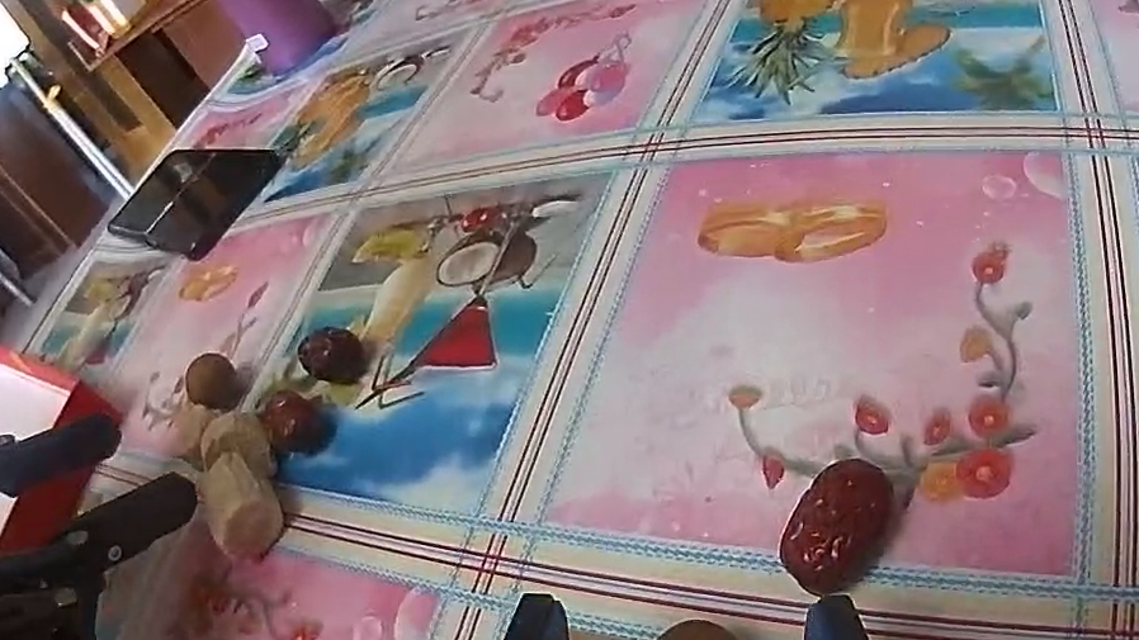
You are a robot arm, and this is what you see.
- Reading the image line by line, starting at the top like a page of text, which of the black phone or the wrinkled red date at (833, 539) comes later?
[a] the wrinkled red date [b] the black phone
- [a] the wrinkled red date
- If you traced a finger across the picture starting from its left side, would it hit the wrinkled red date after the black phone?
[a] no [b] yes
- [b] yes
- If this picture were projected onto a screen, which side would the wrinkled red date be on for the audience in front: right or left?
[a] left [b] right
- [b] right
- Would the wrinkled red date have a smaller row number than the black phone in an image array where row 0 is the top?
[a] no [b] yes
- [a] no
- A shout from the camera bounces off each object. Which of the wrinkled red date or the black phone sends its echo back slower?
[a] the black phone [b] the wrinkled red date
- [a] the black phone
